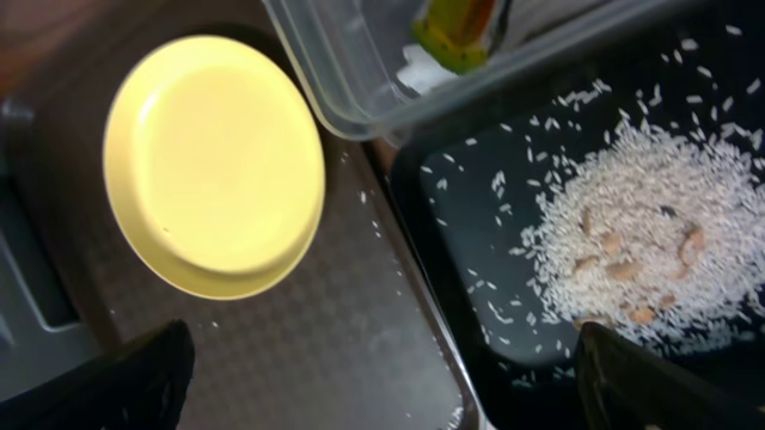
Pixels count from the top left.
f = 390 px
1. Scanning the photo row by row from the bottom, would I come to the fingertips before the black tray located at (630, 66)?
yes
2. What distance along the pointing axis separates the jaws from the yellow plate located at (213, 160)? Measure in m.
0.209 m
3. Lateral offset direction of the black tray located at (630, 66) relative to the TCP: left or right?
right
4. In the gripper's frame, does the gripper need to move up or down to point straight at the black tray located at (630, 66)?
up
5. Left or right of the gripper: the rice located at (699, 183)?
right
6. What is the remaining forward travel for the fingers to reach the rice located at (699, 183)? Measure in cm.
12.6 cm
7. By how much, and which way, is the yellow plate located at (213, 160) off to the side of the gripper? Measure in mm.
left by 126 mm
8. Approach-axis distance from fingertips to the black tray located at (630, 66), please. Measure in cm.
15.4 cm
